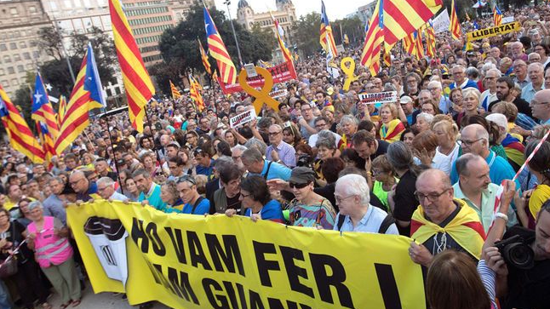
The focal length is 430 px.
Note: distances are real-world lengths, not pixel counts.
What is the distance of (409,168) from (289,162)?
3.00 m

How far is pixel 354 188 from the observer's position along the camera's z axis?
3291 mm

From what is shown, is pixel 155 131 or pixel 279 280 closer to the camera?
pixel 279 280

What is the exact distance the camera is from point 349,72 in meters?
12.5

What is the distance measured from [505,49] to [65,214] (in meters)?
11.1

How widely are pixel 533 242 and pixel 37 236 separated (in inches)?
250

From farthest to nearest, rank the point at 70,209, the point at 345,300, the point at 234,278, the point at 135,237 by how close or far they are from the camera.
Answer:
the point at 70,209
the point at 135,237
the point at 234,278
the point at 345,300

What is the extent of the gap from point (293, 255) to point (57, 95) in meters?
65.3

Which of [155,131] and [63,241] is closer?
[63,241]

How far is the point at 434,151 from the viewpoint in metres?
4.49

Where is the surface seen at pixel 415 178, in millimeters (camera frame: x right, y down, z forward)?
(1222, 205, 3749)

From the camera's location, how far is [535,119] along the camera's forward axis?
227 inches

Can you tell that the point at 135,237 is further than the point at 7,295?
No

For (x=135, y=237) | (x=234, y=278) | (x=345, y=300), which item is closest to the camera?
(x=345, y=300)

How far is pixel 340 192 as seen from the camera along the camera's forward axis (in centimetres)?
333

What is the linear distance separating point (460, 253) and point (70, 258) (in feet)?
19.8

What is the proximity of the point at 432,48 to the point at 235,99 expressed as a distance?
45.5ft

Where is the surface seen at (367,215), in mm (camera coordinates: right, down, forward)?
(721, 474, 3366)

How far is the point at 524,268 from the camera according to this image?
2.08 metres

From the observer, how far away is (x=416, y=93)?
978 cm

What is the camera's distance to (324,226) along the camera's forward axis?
386cm

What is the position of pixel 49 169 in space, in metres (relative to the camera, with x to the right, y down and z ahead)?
(-6.28, 0.42, 12.27)

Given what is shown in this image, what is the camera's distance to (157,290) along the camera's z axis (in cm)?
555
